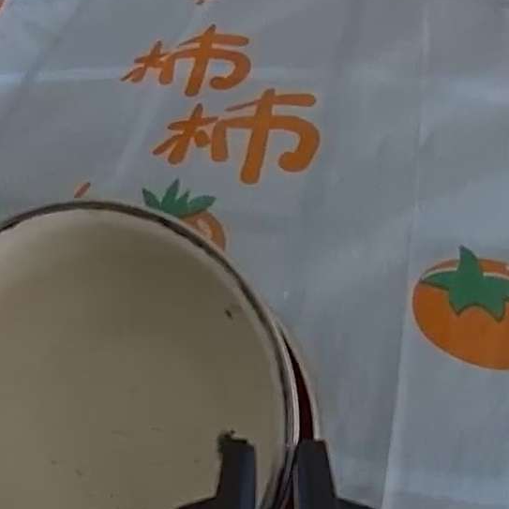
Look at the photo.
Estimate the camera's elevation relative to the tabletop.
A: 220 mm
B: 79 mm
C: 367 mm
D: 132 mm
A
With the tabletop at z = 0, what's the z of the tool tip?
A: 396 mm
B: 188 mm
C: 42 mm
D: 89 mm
D
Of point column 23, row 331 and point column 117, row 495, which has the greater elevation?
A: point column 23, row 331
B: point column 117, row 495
A
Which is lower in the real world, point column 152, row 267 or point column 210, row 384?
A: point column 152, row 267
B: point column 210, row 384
B
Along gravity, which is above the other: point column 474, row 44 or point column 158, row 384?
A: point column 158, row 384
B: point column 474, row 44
A
